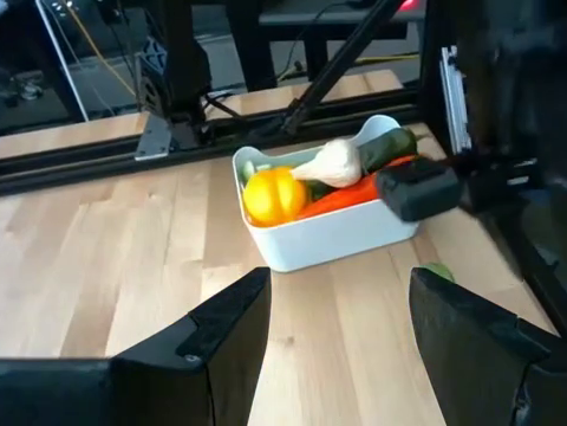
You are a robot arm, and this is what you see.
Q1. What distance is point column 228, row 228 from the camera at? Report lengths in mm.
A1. 473 mm

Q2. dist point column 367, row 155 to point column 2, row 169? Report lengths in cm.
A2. 56.8 cm

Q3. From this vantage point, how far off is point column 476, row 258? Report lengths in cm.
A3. 38.4 cm

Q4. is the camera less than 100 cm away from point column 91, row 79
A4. No

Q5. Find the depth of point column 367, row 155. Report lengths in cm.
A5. 38.0 cm

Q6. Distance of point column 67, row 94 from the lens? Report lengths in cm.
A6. 193.7 cm

